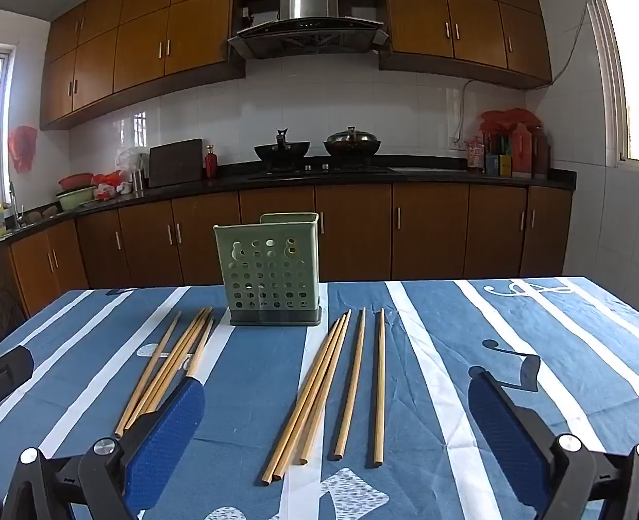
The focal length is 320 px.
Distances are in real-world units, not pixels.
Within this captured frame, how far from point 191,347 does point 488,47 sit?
213.6cm

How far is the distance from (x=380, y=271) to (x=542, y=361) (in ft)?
4.481

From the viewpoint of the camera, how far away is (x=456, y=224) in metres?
1.573

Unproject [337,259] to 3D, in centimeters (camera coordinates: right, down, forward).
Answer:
(9.5, -0.4, 165.2)

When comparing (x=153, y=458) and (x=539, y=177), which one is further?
(x=539, y=177)

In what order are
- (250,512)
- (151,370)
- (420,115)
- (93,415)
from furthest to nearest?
(420,115) > (151,370) > (93,415) > (250,512)

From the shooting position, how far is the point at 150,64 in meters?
1.501

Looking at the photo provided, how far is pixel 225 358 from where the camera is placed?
14.39 inches

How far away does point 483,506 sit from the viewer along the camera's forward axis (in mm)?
155

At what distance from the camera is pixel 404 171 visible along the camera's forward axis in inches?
66.86

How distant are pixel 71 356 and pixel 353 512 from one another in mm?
436

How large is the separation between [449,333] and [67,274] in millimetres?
2070

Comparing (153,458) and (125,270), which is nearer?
(153,458)

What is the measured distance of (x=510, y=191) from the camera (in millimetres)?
1499

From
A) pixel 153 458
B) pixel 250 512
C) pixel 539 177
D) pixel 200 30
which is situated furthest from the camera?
pixel 539 177

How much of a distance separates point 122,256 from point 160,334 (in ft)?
5.140

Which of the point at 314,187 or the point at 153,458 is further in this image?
the point at 314,187

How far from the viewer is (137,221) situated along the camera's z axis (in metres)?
1.594

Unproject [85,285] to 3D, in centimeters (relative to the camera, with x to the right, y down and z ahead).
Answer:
(-155.7, 13.1, 168.8)

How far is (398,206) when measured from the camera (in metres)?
1.558

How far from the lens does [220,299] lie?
20.89 inches

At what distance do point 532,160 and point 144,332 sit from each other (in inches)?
84.54

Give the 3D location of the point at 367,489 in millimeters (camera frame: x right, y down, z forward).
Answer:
(34, 169, 188)
